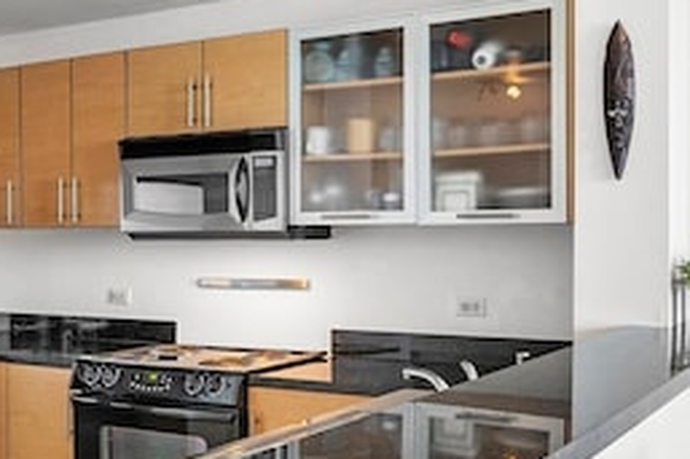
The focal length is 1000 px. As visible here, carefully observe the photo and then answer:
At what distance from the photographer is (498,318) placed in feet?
12.2

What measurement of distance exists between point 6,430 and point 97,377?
60 cm

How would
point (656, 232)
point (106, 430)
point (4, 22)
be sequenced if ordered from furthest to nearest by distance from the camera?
point (4, 22) → point (106, 430) → point (656, 232)

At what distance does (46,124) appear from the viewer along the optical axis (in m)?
4.34

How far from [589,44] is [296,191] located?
1.18m

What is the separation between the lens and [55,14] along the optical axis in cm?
429

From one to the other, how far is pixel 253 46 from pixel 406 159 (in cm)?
79

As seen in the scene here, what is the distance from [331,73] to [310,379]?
112 centimetres

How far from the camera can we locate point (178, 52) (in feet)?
13.0

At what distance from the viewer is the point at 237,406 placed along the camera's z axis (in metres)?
3.46

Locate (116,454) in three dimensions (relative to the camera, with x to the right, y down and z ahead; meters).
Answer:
(-0.87, 0.86, 3.71)

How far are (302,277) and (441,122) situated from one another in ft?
3.24

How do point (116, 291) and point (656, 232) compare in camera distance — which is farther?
point (116, 291)

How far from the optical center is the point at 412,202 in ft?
11.5

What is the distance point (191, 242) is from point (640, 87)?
2080 mm

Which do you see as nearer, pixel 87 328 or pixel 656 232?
pixel 656 232

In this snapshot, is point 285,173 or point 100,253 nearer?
point 285,173

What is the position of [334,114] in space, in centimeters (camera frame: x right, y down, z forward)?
(-5, -42, 371)

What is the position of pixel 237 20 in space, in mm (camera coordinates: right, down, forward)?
(-448, -857, 4130)

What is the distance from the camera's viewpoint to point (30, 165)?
14.4 ft

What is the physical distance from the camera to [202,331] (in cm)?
433

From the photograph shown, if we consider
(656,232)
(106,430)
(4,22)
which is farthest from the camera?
(4,22)

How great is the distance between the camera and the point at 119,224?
13.5 feet
